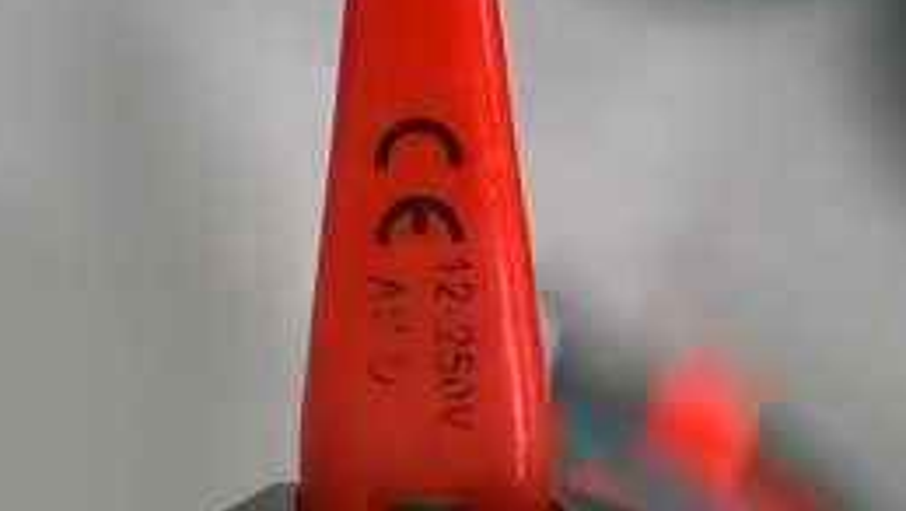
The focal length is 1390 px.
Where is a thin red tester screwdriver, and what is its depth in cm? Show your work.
Location: (425, 386)
Opposite edges: (306, 406), (547, 406)
Size in pixels = 547 - 306 = 241 px
Physical size ≈ 1.6 cm
Distance from the camera = focal length * physical size / size in pixels = 1390 * 1.6 / 241 = 9.2 cm
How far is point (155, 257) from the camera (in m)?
0.137
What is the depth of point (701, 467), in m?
0.133
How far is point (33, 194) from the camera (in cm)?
13.7
